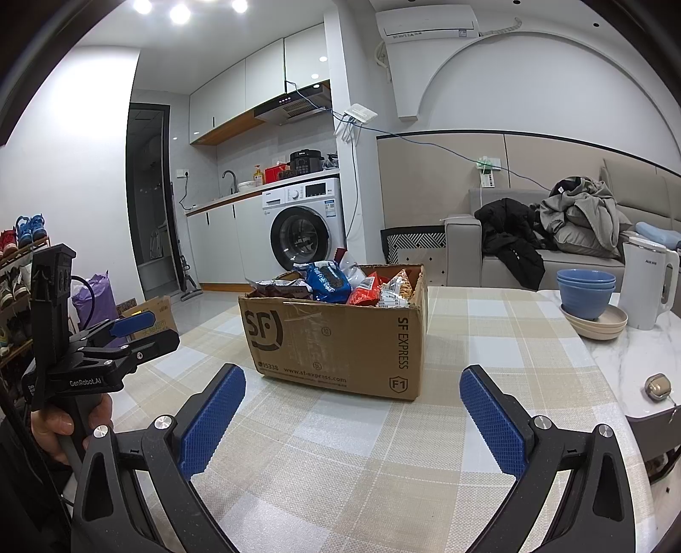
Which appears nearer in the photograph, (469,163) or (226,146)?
(469,163)

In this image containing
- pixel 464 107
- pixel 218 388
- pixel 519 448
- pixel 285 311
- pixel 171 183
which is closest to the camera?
pixel 519 448

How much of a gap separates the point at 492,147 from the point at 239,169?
2.704m

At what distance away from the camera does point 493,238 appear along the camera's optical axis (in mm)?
1376

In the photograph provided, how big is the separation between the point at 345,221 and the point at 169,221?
2.159 metres

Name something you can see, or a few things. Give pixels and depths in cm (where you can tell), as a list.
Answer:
- table [341, 468]: 19.0 cm
- white kettle [649, 283]
- blue bag [326, 283]: 27.8 cm

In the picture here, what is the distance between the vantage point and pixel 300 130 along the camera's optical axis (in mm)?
2237

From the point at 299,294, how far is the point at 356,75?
80.91 inches

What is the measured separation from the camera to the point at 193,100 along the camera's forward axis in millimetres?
2107

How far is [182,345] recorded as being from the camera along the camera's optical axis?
0.423 meters

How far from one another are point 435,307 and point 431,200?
2002mm

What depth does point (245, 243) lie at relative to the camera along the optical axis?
90.38 inches

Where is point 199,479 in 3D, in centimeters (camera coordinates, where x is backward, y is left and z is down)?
(-16.7, 14.3, 17.2)

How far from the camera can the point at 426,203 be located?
7.316ft

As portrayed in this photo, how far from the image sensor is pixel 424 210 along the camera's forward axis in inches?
89.04

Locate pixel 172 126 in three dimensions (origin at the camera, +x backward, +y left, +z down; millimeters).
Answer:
(-2041, 2122, -1980)

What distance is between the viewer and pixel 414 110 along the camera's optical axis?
1.682 meters

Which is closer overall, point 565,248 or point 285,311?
point 285,311
